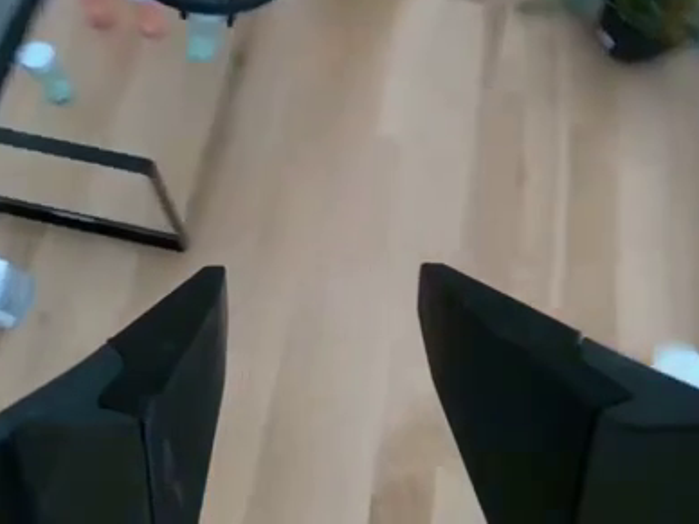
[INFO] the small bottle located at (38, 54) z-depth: 47.9cm
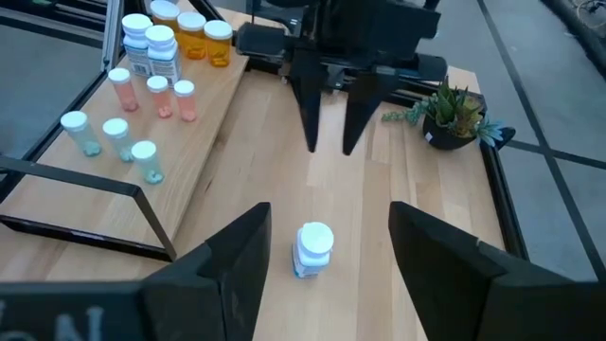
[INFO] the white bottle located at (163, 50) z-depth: 44.5cm
